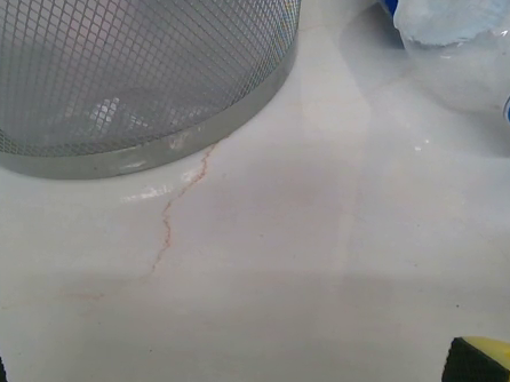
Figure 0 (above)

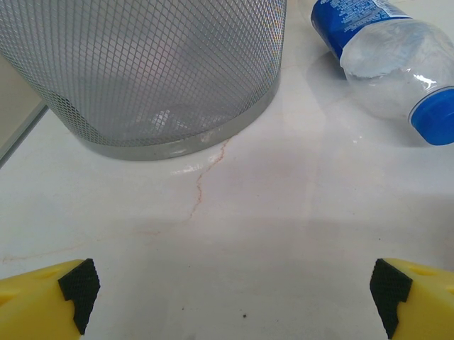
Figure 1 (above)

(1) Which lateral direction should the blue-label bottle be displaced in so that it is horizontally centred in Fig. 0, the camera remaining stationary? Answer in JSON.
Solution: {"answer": "left"}
